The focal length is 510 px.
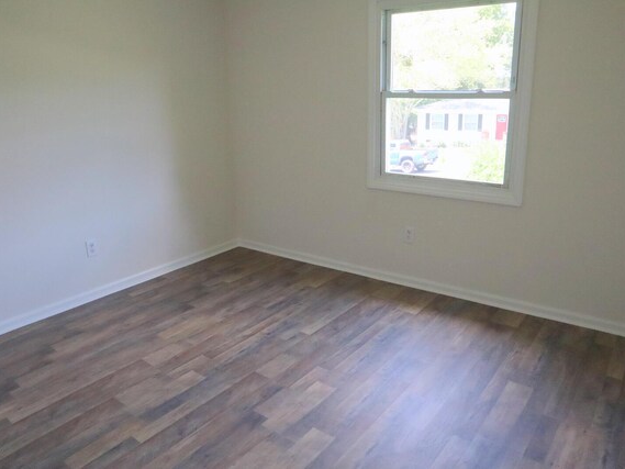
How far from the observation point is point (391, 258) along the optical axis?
3.82 metres

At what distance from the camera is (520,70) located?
2958mm

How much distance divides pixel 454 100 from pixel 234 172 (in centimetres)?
208

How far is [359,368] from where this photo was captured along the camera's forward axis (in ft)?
8.86

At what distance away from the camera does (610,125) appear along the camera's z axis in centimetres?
276

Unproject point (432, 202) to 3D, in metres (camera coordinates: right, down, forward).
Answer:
(0.83, -0.22, 3.52)

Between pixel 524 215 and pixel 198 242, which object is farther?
pixel 198 242

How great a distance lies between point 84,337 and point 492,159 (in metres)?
2.78

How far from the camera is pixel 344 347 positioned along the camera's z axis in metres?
2.91

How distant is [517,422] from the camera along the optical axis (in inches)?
88.8

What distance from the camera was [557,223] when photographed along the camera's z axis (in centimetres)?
304

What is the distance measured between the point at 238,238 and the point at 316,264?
903 millimetres

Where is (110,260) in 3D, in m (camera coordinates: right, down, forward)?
(-1.47, 0.19, 3.68)

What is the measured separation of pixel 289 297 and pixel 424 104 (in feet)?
5.32

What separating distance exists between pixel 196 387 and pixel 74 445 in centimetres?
60

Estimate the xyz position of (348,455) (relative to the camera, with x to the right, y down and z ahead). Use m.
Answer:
(0.15, 0.91, 2.08)

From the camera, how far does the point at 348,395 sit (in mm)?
2465

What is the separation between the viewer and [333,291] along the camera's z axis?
368cm

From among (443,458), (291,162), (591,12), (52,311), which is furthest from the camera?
(291,162)

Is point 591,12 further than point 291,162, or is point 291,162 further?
point 291,162

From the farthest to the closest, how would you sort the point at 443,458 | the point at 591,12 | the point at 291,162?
the point at 291,162
the point at 591,12
the point at 443,458

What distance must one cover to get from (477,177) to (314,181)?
130 cm
